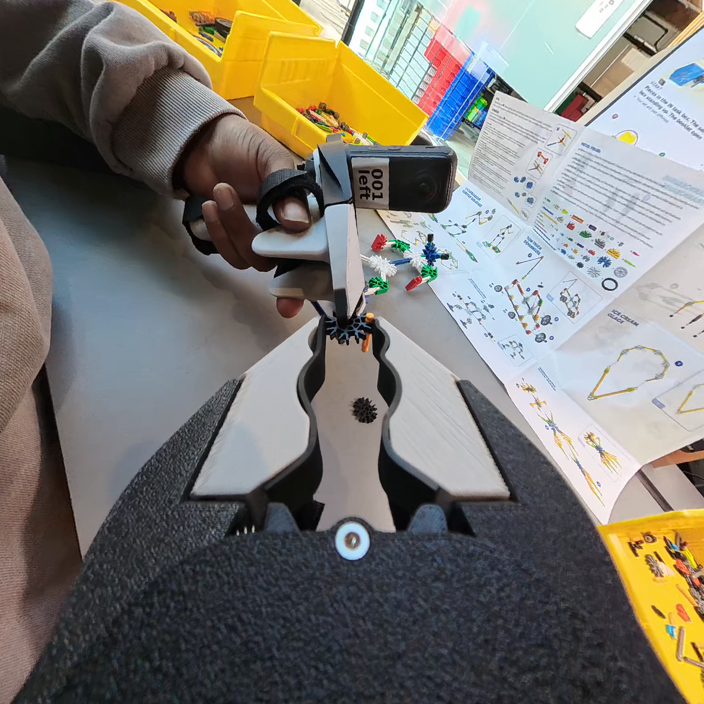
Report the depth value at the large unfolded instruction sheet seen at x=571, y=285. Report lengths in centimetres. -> 45.4 cm
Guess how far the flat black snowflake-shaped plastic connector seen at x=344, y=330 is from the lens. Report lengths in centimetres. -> 13.7 cm
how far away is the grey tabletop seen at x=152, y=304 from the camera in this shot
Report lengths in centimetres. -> 21.6 cm
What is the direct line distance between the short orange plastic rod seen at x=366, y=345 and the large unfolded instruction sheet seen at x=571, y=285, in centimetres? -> 46.4 cm
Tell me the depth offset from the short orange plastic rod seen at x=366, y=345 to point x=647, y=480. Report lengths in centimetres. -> 30.0 cm
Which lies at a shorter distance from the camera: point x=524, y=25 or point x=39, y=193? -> Point x=39, y=193
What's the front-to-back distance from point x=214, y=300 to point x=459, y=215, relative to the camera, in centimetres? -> 35.9 cm
